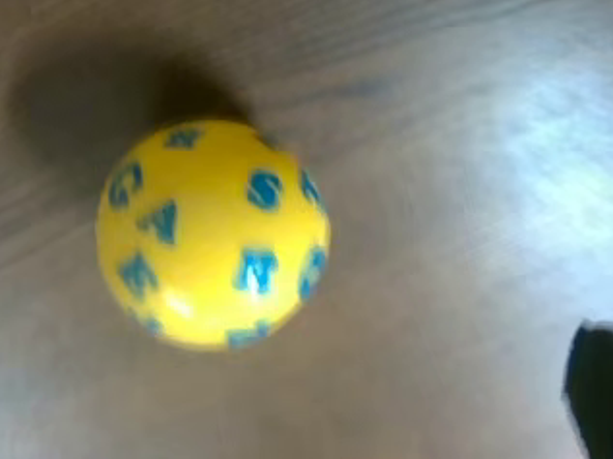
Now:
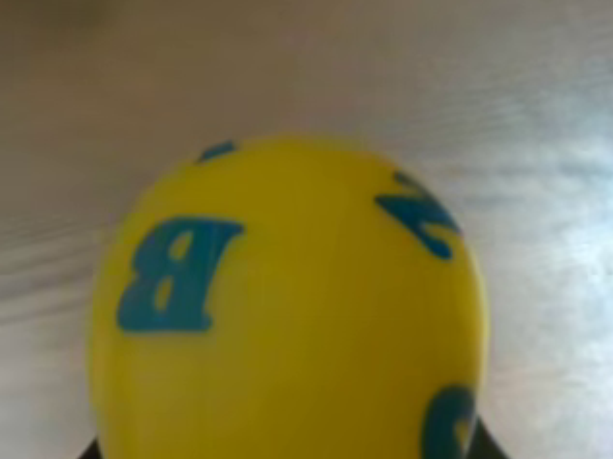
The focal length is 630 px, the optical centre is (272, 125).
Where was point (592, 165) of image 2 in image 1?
[362, 87]
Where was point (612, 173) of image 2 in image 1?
[382, 91]
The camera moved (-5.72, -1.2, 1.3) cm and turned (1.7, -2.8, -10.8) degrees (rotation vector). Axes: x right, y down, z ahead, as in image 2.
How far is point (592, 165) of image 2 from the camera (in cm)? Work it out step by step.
Match in image 1: (362, 87)
Lens distortion: small
Corrected for the turn = (362, 87) rotated by (-1.7, 2.8, 10.8) degrees = (397, 126)
Shift in x = 397 − 592 = -195 px
Pixels from centre = 397 − 272 = 125 px
Depth = (focal length × move right − pixels from centre × move ahead) ÷ shift = (630 × (-5.72) − 125 × 1.3) ÷ (-195) = (-3603.6 − 162.5) ÷ (-195) = -3766.1 ÷ (-195) = 19.3 cm
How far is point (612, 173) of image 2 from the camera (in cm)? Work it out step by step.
Match in image 1: (382, 91)
Lens distortion: small
Corrected for the turn = (382, 91) rotated by (-1.7, 2.8, 10.8) degrees = (416, 134)
Shift in x = 416 − 612 = -196 px
Pixels from centre = 416 − 272 = 144 px
Depth = (focal length × move right − pixels from centre × move ahead) ÷ shift = (630 × (-5.72) − 144 × 1.3) ÷ (-196) = (-3603.6 − 187.2) ÷ (-196) = -3790.8 ÷ (-196) = 19.3 cm
